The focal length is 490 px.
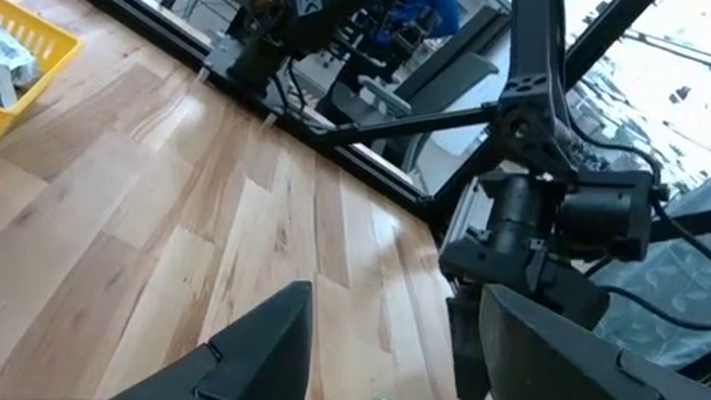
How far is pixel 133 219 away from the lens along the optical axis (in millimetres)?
372

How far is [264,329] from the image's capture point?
0.264ft

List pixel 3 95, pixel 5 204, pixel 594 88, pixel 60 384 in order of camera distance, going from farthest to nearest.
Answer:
1. pixel 594 88
2. pixel 3 95
3. pixel 5 204
4. pixel 60 384

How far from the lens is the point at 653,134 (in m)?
3.732

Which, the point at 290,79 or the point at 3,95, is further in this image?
the point at 290,79

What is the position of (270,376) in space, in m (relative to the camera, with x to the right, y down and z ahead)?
(-0.012, 0.026, 0.070)

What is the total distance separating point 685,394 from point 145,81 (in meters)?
0.608

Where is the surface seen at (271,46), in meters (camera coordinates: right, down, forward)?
(-0.114, -0.208, 0.682)

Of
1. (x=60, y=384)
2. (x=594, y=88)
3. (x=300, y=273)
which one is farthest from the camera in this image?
(x=594, y=88)

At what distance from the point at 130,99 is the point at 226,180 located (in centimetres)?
13.1

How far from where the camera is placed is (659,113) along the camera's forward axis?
3726mm

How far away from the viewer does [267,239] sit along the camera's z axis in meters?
0.471

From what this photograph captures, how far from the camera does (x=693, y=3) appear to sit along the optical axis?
3.612m

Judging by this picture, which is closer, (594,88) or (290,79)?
(290,79)

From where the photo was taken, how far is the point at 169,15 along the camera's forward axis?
0.746 metres

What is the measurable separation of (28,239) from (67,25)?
1.194 feet

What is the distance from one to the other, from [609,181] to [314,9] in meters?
0.416

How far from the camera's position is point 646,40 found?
150.85 inches

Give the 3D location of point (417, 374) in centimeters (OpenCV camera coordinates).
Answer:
(5.8, 16.4, 45.3)

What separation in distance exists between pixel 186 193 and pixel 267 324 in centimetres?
38.9

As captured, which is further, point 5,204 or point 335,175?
point 335,175

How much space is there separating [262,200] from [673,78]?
4.110 meters

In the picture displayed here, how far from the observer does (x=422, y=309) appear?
1.860 ft
